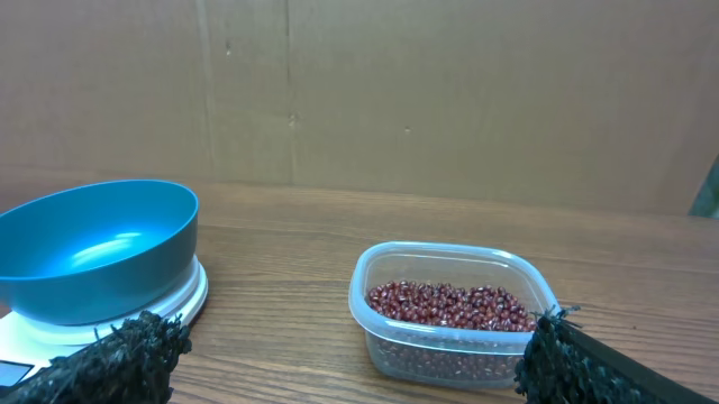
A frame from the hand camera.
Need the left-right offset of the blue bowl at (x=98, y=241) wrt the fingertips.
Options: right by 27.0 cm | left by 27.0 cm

left by 27.0 cm

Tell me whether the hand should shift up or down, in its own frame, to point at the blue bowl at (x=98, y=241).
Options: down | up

down

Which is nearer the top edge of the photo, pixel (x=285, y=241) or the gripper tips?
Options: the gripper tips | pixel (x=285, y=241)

pixel (x=285, y=241)

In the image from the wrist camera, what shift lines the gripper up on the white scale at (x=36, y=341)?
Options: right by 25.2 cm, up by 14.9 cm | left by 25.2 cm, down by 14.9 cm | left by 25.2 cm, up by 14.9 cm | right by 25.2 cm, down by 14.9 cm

left by 25.2 cm, down by 14.9 cm

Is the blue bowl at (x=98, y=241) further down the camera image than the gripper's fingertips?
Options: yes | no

no

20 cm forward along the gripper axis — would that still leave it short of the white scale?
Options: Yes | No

No

